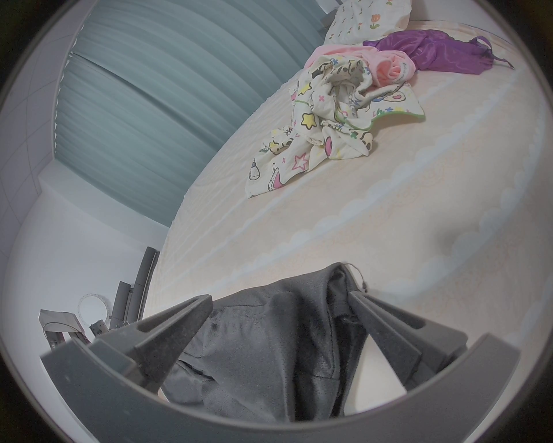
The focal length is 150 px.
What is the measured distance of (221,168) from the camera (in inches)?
23.77

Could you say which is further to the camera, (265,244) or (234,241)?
(234,241)

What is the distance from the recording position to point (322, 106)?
0.143 metres

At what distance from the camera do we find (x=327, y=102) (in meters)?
0.139

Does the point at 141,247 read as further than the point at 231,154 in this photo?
Yes

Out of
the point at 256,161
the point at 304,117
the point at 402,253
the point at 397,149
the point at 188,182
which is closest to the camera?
the point at 402,253

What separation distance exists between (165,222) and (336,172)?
9.249 feet

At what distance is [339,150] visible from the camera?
0.511ft

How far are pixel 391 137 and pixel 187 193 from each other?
1.518 meters

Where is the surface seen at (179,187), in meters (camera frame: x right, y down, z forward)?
(-1.257, -0.447, 1.717)

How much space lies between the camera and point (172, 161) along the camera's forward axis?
143.3 cm

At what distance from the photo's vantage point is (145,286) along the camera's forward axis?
1.563 m

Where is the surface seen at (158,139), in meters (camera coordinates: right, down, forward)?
(-1.249, -0.872, 1.196)

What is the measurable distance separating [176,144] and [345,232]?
1.812 meters

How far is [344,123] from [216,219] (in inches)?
12.81

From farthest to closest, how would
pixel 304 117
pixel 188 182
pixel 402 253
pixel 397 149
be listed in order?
pixel 188 182 > pixel 304 117 > pixel 397 149 > pixel 402 253

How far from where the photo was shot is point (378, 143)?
13.3cm

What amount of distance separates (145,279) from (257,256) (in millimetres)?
2444

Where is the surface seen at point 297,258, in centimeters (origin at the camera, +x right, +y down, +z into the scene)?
(2.1, 3.6, 14.4)

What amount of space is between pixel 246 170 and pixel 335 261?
31.7 centimetres

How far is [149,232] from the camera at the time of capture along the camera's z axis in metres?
1.969

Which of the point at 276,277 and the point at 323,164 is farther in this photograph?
the point at 323,164

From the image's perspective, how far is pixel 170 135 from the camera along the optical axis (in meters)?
1.205
